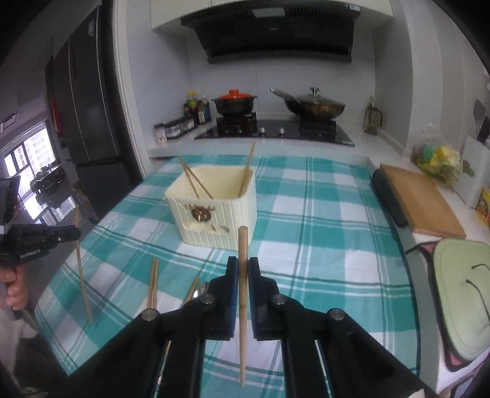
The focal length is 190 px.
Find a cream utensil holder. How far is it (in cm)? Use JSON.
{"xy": [208, 223], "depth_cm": 34.7}
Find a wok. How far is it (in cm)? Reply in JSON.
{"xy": [315, 107], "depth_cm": 70.1}
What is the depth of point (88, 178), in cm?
114.9
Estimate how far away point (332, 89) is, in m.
0.91
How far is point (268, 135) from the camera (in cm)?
79.9
